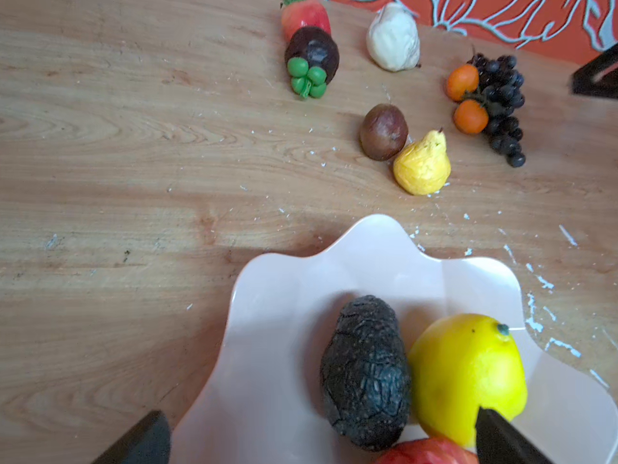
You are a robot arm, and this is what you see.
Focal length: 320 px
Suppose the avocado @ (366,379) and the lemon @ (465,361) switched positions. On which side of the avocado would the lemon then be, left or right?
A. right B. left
B.
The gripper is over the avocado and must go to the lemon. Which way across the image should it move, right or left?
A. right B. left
A.
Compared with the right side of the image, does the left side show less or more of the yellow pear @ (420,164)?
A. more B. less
B.
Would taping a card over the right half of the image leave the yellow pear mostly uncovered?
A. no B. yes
A.
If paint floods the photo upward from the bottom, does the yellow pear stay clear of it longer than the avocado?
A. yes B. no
A.
